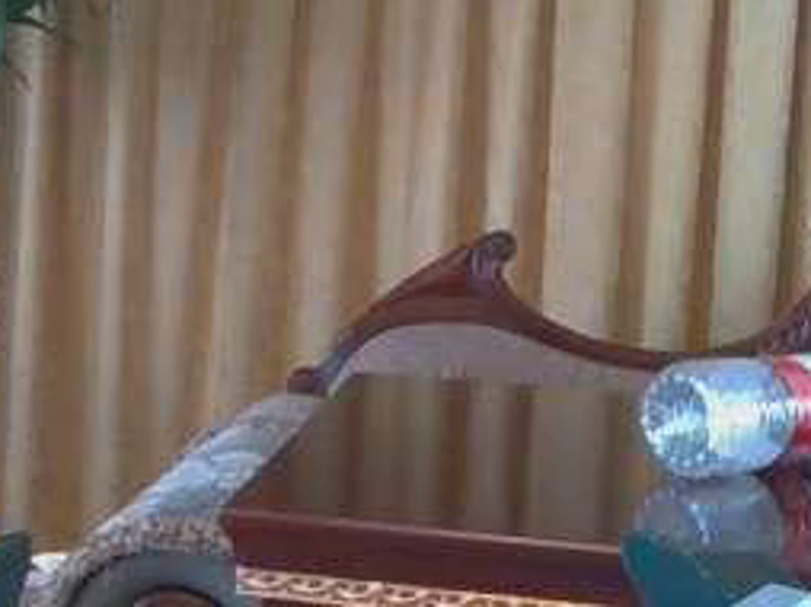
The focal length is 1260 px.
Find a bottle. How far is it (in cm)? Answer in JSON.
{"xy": [720, 416], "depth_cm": 68.0}
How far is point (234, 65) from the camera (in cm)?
276.2
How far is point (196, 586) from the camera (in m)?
1.30
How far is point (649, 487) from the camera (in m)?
0.68
